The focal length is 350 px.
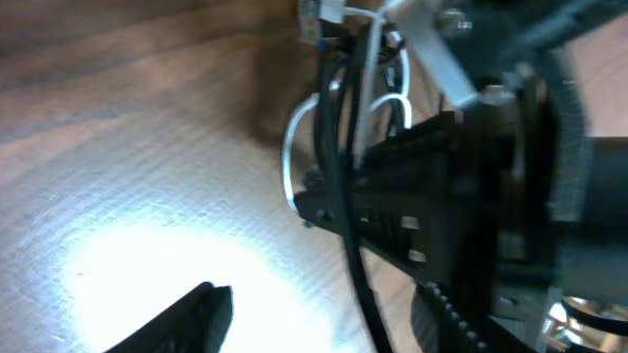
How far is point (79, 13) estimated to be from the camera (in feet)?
0.47

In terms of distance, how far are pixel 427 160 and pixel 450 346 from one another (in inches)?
2.55

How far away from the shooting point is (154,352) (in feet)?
0.20

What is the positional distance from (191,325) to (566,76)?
0.10m

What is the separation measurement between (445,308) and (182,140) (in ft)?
0.48

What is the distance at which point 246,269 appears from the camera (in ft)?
0.71

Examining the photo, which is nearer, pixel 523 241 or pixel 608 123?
pixel 523 241

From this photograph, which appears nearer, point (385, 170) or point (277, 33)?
point (385, 170)

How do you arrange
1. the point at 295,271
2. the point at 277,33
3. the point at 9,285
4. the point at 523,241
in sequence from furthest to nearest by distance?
the point at 295,271 > the point at 277,33 > the point at 9,285 > the point at 523,241

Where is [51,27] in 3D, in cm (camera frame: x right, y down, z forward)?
(-10.4, -5.9, 14.0)

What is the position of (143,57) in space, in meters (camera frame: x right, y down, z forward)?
(-0.078, -0.054, 0.160)

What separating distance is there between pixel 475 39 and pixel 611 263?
0.08 meters

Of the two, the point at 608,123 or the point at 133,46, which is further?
the point at 608,123

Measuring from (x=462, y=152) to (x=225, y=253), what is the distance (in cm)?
14.7

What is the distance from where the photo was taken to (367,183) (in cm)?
13.8

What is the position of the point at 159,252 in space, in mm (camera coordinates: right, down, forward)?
(-81, 40, 183)

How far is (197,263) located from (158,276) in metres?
0.02

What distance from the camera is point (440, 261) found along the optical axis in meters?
0.12

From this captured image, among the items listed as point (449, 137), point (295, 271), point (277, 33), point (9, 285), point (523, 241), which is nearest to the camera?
point (523, 241)

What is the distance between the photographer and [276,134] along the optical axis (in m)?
0.21

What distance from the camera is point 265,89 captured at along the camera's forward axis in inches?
7.81

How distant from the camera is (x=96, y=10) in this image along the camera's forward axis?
0.15 meters

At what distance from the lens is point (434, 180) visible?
114mm
